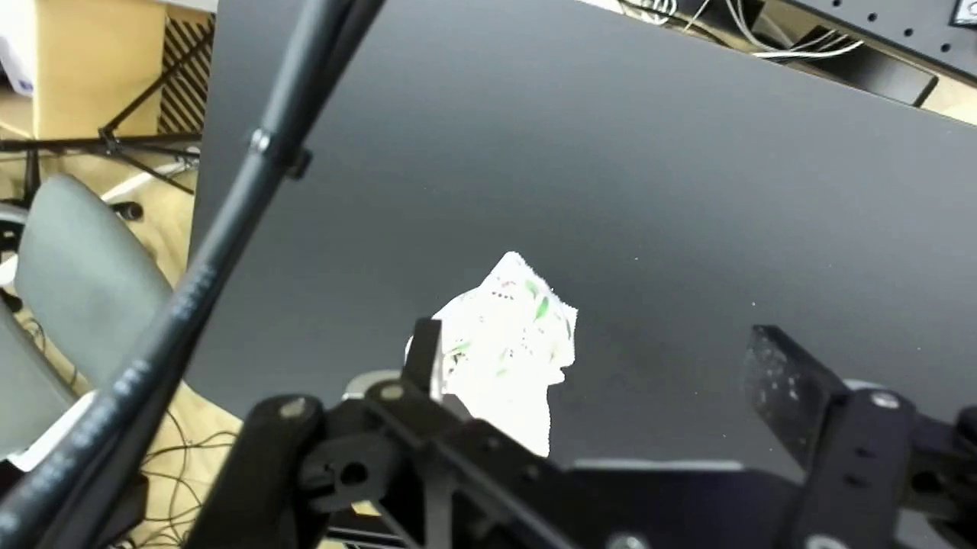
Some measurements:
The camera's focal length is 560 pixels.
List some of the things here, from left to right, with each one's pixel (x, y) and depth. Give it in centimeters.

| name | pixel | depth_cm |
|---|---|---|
| gray chair | [91, 287] | 142.0 |
| black tripod | [107, 144] | 136.8 |
| white patterned cloth | [507, 338] | 38.4 |

